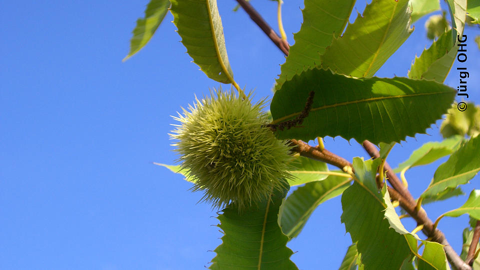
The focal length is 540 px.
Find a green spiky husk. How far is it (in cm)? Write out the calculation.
Pixel: (231, 150)
Endpoints: (191, 106), (269, 195)
Span in pixels = √((269 − 191)² + (195 − 106)²) = 118 px
Physical span ≈ 6.8 cm
Distance = focal length × physical span / span in pixels = 540 × 6.8 / 118 = 31.1 cm
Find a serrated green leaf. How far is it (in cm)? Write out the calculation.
Pixel: (359, 106)
Endpoints: (270, 106), (449, 106)
Span in pixels = 449 − 270 = 179 px
Physical span ≈ 9.5 cm
Distance = focal length × physical span / span in pixels = 540 × 9.5 / 179 = 28.7 cm
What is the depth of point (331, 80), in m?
0.283
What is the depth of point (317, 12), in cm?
30.9
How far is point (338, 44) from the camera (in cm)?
29.9
